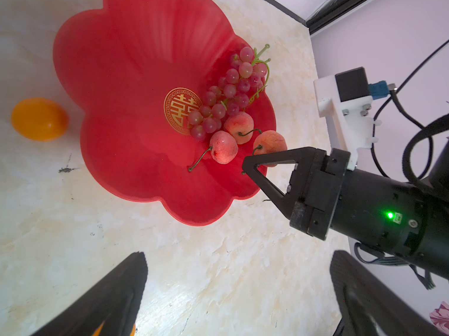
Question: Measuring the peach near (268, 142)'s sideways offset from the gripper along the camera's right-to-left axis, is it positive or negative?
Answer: negative

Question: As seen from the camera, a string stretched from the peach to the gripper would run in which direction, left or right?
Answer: left

